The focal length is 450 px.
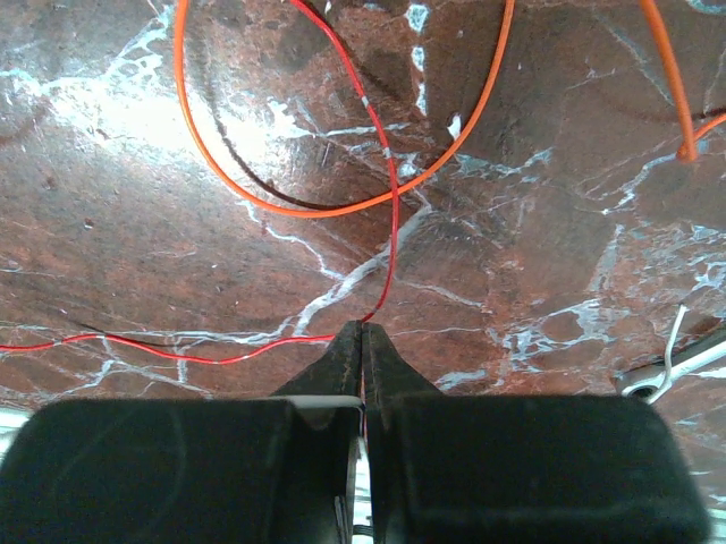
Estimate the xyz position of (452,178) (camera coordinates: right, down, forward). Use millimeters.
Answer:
(26, -30, 136)

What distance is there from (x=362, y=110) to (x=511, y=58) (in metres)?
0.040

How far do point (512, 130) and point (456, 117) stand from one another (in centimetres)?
1.7

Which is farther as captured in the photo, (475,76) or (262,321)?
(262,321)

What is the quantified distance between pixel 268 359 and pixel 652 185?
155 mm

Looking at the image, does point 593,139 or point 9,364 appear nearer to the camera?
point 593,139

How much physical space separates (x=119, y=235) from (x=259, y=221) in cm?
4.7

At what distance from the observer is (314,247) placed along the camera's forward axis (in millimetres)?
152

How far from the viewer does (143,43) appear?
110 mm

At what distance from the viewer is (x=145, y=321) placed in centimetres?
17.4

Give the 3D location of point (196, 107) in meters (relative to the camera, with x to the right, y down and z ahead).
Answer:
(-0.046, -0.046, 0.120)

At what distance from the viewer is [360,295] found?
166mm

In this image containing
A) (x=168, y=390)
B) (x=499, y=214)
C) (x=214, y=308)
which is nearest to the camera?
(x=499, y=214)

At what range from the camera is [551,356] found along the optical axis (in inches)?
7.57

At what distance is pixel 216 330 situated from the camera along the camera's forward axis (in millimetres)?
178

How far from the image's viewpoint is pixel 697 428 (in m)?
0.234

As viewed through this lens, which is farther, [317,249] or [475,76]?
[317,249]

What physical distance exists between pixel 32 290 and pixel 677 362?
0.858ft

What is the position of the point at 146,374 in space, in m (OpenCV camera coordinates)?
(-0.097, 0.044, 0.196)

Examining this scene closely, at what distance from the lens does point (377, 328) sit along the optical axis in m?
0.136

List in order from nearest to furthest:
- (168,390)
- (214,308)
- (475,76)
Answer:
1. (475,76)
2. (214,308)
3. (168,390)

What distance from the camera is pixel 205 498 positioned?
0.108 feet

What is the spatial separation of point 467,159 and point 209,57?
0.075 meters
